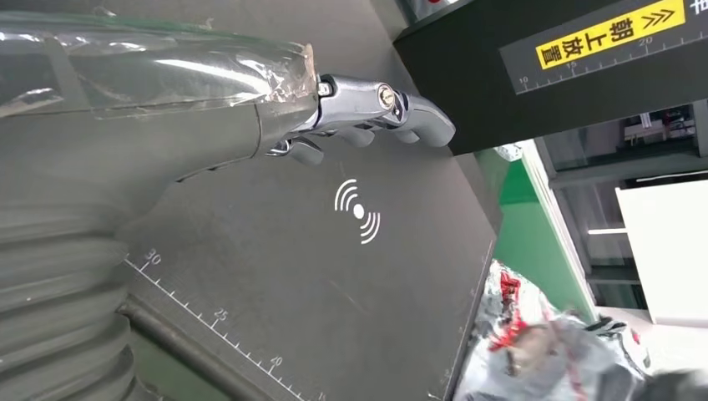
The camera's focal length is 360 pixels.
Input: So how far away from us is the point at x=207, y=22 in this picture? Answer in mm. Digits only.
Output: 203
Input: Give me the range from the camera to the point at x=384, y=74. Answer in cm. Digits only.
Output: 32.2
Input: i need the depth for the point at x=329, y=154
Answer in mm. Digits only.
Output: 262
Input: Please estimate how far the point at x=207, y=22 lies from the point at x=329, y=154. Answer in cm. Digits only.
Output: 11.0
